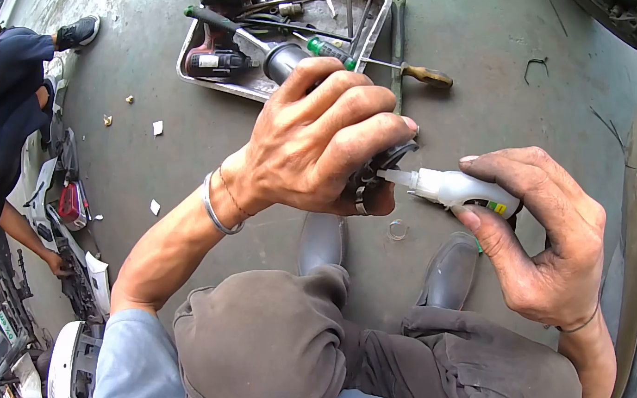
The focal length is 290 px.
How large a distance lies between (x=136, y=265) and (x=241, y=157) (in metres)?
0.17

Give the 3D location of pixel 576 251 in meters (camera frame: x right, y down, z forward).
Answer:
(0.124, 0.023, 0.093)

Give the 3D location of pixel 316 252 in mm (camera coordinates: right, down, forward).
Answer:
(-4, 97, 516)

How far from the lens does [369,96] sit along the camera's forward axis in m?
0.13

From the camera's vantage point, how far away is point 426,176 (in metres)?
0.16

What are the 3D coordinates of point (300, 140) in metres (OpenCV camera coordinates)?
(-0.010, -0.033, 0.157)

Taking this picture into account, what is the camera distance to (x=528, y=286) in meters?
0.12

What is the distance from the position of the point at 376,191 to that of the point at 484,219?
7.0 cm

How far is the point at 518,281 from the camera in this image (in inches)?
4.79

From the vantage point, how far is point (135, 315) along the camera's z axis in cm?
23.1

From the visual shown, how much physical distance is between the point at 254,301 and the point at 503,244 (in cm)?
14.9

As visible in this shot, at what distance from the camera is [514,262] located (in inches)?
5.05

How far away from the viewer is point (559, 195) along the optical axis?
0.329 ft

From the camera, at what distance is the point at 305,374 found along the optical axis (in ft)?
0.45

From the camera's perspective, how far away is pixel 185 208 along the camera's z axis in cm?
24.0

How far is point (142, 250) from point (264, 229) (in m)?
0.35

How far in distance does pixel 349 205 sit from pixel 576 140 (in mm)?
565
